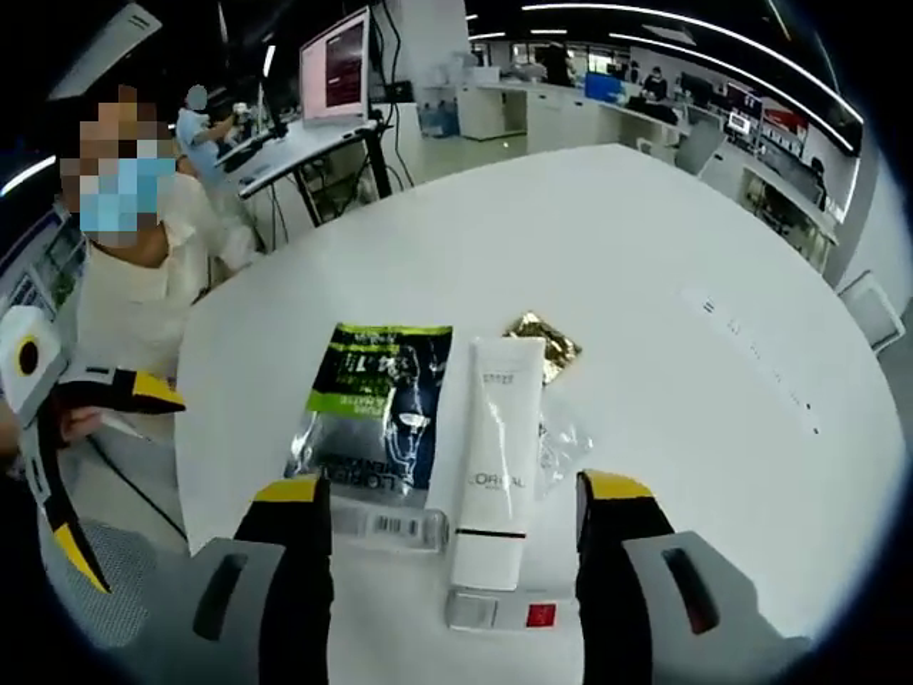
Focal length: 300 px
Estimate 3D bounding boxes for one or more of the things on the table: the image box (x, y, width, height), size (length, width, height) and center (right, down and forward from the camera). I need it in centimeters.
1. white cosmetic tube: [451, 338, 94, 253], [18.5, 5.2, 2.9], [3.1, 7.1, 19.0] cm

